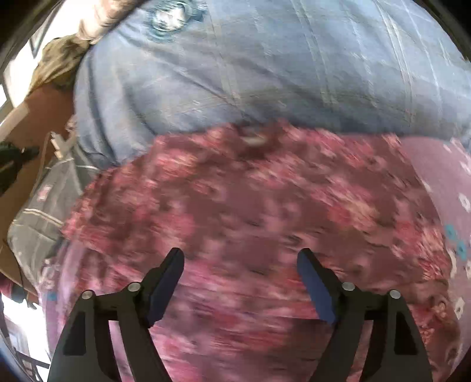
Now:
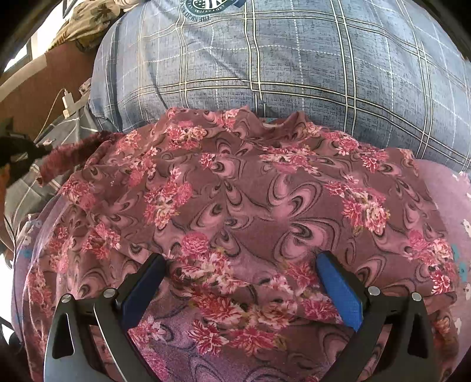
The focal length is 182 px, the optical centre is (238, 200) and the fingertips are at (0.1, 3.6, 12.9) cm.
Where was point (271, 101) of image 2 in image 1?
[253, 111]
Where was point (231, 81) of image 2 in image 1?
[210, 99]
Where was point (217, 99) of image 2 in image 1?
[201, 118]
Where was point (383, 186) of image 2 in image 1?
[368, 182]
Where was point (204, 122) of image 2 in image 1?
[192, 148]
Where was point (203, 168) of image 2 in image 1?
[200, 196]
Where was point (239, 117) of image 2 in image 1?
[224, 137]
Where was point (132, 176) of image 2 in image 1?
[137, 212]
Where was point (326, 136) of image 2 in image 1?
[308, 140]
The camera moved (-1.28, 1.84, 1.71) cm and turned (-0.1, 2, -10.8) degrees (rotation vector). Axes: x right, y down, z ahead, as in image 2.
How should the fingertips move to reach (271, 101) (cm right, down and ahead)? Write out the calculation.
Same point in image 1: (253, 111)
Lens distortion: too large to triangulate
Depth by eye ≈ 25.4 cm
Right of the camera ≈ 5.3 cm
Down from the camera ≈ -15.9 cm
From the fingertips = (right, down, depth) - fingertips = (5.3, -15.9, 25.4) - (0.1, 3.6, 12.9) = (5.2, -19.5, 12.5) cm
Between the fingers? no
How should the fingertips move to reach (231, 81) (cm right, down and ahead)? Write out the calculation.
Same point in image 1: (210, 99)
Lens distortion: too large to triangulate
Depth by eye ≈ 25.5 cm
Right of the camera ≈ -1.2 cm
Down from the camera ≈ -20.0 cm
From the fingertips = (right, down, depth) - fingertips = (-1.2, -20.0, 25.5) - (0.1, 3.6, 12.9) = (-1.3, -23.6, 12.6) cm
Between the fingers? no
